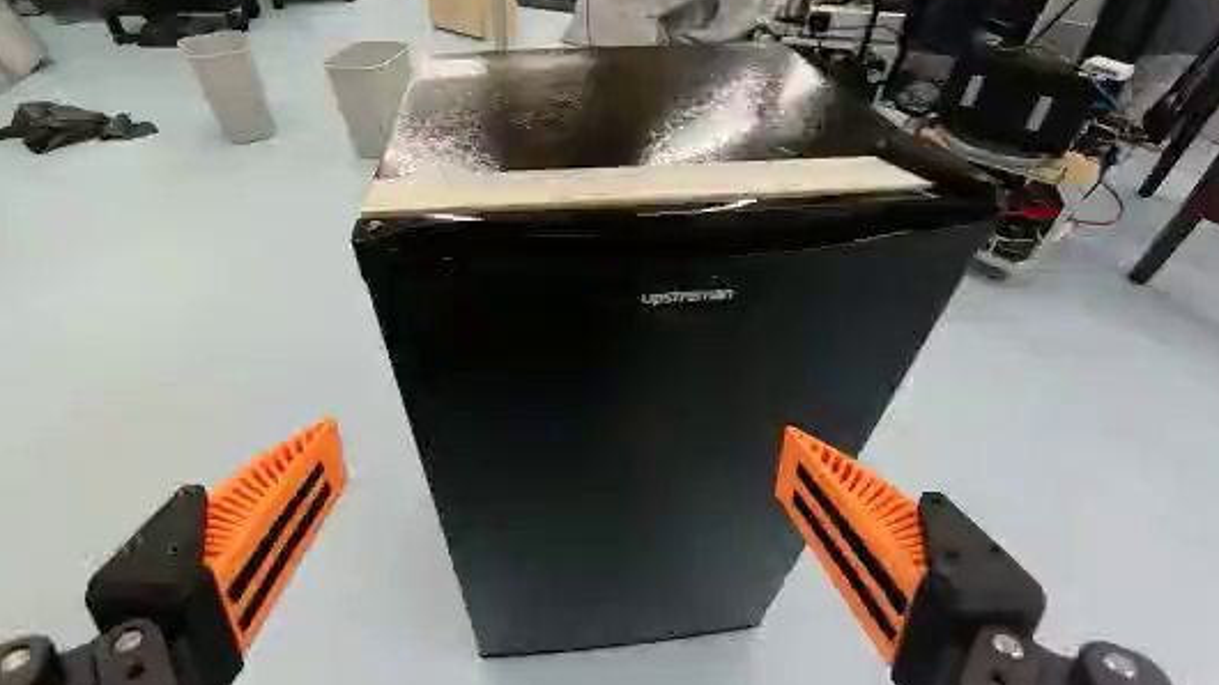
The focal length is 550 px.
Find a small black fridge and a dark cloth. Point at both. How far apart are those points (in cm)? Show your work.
Small black fridge: pixel (661, 410), depth ≈ 51.1 cm
Dark cloth: pixel (72, 129), depth ≈ 241.3 cm
Offset in the image plane ≈ 248.2 cm
Depth offset = 241.3 - 51.1 = 190.2 cm
Distance = √(offset in the image plane² + depth offset²) = √(248.2² + 190.2²) = 312.7 cm
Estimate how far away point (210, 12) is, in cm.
368.3
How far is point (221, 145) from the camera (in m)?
2.407
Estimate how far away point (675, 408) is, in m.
0.511
